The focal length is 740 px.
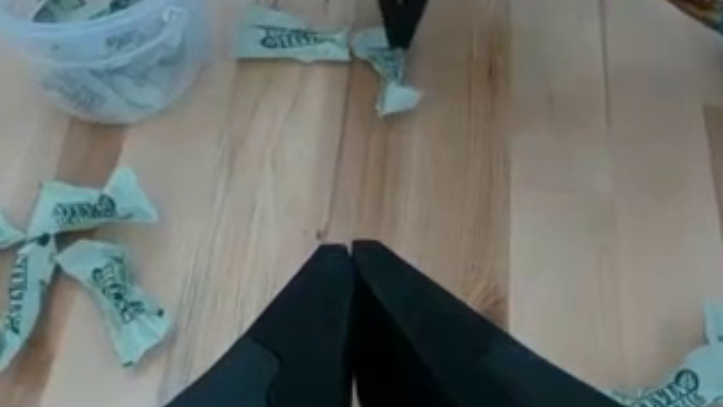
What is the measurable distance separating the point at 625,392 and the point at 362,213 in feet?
0.397

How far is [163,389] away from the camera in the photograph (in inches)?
11.07

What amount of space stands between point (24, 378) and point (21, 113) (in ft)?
0.415

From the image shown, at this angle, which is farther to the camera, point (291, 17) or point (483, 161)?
point (291, 17)

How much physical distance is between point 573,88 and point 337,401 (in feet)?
1.042

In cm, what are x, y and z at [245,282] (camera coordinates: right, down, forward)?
(-4.8, 3.2, 30.3)

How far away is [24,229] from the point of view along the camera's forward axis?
1.006 feet

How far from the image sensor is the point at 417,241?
316 mm

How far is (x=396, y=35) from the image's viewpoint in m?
0.344

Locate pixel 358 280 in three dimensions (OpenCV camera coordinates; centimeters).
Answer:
(-0.1, 0.9, 9.3)

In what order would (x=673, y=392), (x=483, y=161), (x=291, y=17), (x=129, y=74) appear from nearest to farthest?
(x=673, y=392) < (x=129, y=74) < (x=483, y=161) < (x=291, y=17)

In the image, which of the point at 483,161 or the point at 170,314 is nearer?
the point at 170,314

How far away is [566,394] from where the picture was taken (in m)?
0.066

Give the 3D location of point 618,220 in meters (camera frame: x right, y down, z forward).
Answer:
(0.108, 0.006, 0.326)

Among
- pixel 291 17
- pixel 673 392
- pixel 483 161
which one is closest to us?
pixel 673 392

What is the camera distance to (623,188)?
33.3cm

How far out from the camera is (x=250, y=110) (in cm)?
34.1

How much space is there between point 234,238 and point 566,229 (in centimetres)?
13.9

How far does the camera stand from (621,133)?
1.136 ft

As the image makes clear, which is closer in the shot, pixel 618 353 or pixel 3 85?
pixel 618 353

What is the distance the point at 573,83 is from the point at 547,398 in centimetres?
31.4

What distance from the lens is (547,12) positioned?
0.377 metres

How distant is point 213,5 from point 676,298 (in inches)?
9.82
